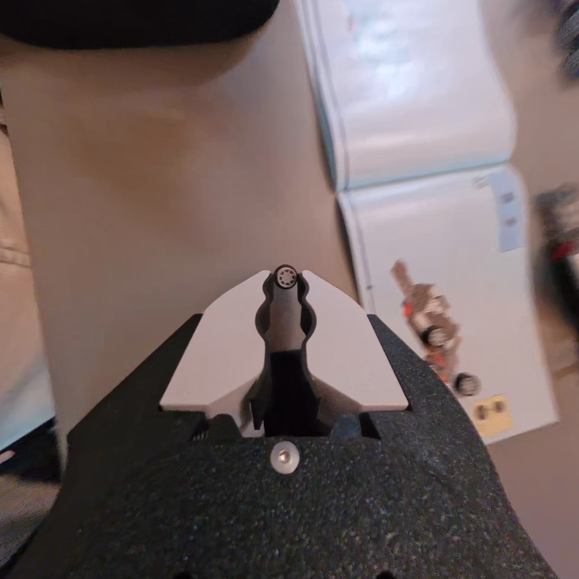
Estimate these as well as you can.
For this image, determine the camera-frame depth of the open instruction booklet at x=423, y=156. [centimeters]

17 cm

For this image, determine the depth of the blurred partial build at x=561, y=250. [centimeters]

17 cm

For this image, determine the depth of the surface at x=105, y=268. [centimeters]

15 cm

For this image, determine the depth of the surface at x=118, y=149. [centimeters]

15 cm

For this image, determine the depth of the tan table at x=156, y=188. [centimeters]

15 cm

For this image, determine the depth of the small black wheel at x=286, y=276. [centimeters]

14 cm

